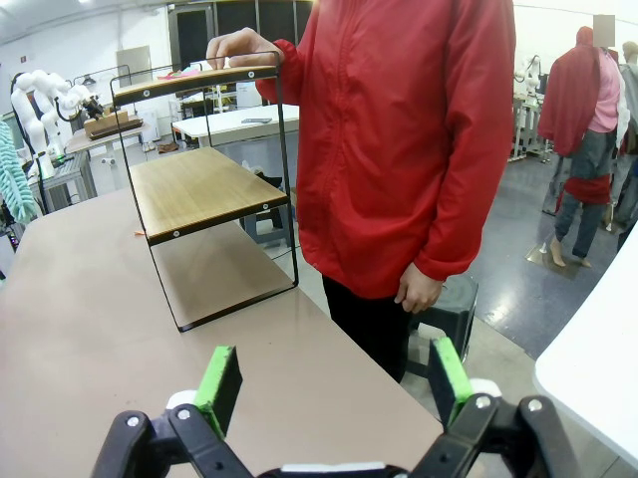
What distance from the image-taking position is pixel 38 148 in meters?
1.703

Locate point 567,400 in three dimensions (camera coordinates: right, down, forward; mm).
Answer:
(314, 194, 348)

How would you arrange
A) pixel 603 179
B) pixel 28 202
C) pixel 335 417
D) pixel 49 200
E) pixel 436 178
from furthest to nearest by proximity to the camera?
pixel 49 200, pixel 603 179, pixel 28 202, pixel 436 178, pixel 335 417

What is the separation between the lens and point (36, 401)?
1.189ft

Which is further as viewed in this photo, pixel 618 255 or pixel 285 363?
pixel 618 255

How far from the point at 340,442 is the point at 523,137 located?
202.44 inches

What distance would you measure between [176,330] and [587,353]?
621 millimetres

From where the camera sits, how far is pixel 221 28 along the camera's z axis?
652.6cm

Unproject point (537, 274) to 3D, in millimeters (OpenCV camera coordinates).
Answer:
(1340, 162, 1923)

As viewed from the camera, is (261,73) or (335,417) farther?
(261,73)

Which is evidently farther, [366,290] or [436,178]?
[366,290]

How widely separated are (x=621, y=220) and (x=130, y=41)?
7.364 m

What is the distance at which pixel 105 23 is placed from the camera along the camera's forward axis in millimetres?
4514

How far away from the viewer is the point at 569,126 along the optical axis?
5.273 ft

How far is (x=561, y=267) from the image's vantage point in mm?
1944

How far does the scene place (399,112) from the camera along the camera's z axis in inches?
18.93

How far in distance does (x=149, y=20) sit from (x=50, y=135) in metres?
4.444

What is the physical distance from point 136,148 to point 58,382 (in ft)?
15.955

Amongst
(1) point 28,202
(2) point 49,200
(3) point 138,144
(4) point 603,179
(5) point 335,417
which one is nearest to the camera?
(5) point 335,417

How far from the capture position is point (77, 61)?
4.483m

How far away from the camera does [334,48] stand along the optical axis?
1.731 ft

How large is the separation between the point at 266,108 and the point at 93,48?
484.5cm

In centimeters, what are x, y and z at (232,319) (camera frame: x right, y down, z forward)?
(-13.2, 10.8, 52.7)
